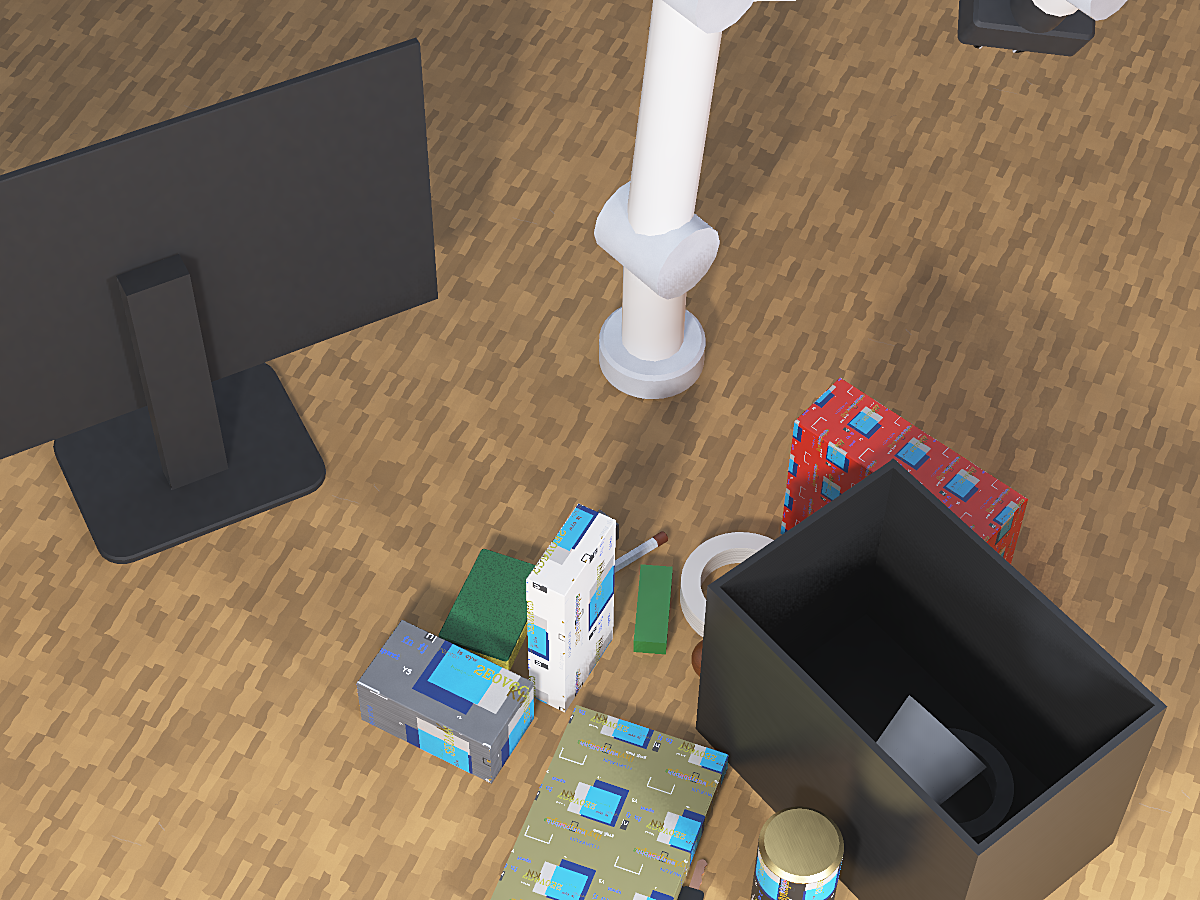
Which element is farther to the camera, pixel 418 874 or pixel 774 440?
pixel 774 440

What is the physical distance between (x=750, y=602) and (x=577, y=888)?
0.884 ft

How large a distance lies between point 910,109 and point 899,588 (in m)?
0.671

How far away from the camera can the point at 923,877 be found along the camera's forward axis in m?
1.753

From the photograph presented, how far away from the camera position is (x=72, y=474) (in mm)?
2119

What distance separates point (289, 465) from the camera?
83.75 inches

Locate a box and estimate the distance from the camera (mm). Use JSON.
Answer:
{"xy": [571, 606], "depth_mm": 1867}

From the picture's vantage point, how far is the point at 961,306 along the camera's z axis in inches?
89.20

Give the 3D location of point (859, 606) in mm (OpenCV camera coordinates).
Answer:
(228, 137, 2019)

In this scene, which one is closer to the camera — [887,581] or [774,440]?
[887,581]

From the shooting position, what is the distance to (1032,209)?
7.696ft

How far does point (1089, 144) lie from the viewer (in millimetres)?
2403

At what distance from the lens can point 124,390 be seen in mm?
2019

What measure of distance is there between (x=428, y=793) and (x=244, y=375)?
0.484 metres

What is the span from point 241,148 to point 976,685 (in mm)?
758

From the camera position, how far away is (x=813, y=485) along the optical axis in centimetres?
200.7

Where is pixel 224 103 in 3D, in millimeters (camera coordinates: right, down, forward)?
(-299, -276, 1830)

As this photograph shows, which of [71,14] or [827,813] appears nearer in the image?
[827,813]
